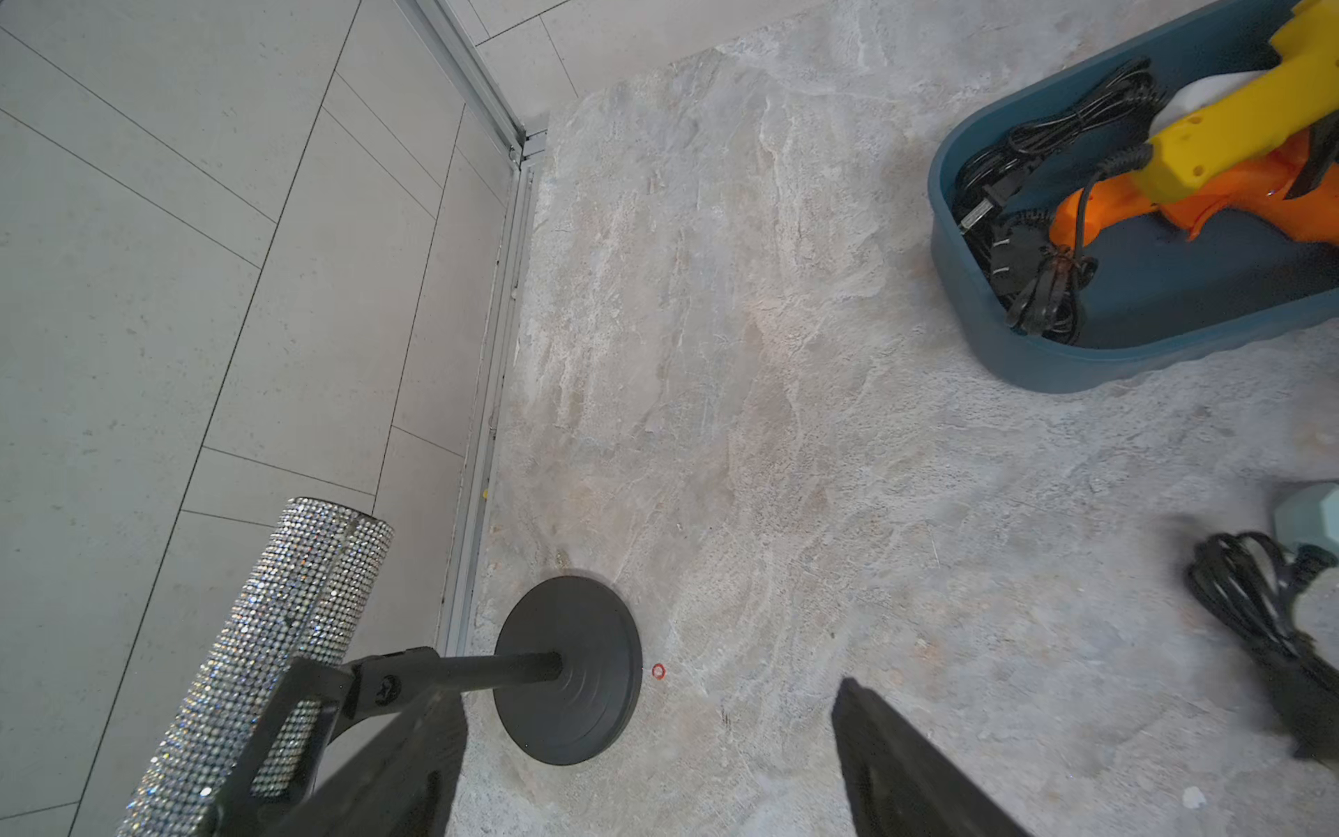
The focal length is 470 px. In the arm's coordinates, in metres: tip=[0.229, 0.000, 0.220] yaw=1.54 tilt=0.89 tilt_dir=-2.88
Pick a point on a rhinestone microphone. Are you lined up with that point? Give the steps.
Rhinestone microphone: at (290, 653)
Going straight down, the gripper lands at: (769, 656)
Gap right in the picture ≈ -0.126 m
Gap up in the picture ≈ 0.008 m
Picture right, in the arm's axes = (cos(yaw), sin(yaw)) = (cos(1.54), sin(1.54)) = (0.031, 1.000)
Picture up, in the arm's axes = (-sin(yaw), cos(yaw)) = (-1.000, 0.031)
Move = gap right * picture right + gap up * picture up = -0.126 * (0.031, 1.000) + 0.008 * (-1.000, 0.031) = (-0.012, -0.126) m
Target = tip + move = (0.229, 0.000) + (-0.012, -0.126) = (0.217, -0.126) m
Distance to move = sqrt((-0.012)^2 + (-0.126)^2) = 0.127 m
Lined up (within 0.02 m)? 0.127 >= 0.02, so no
